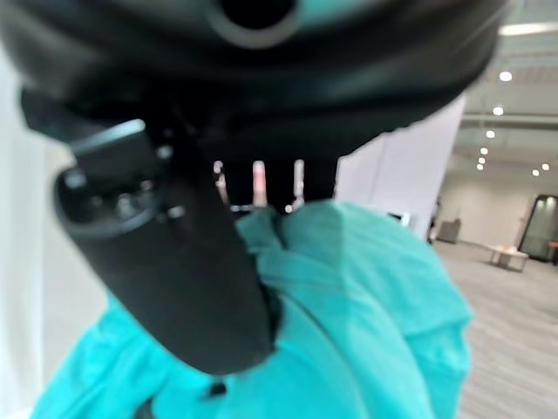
Of pixel x=145, y=290 and pixel x=125, y=386, nearest the camera position is pixel x=145, y=290.
Measured point to point, pixel x=119, y=264 and pixel x=145, y=290 are 1.0 centimeters apart.
In camera coordinates, pixel x=438, y=320 has a depth of 9.9 centimeters.
Pixel x=200, y=320 lies at roughly 7.5 centimeters from the camera.
The distance from the camera to pixel x=116, y=160 is 5.6 centimeters.
The direct distance between pixel x=187, y=282 and pixel x=125, y=386 works out to 7.2 centimeters.
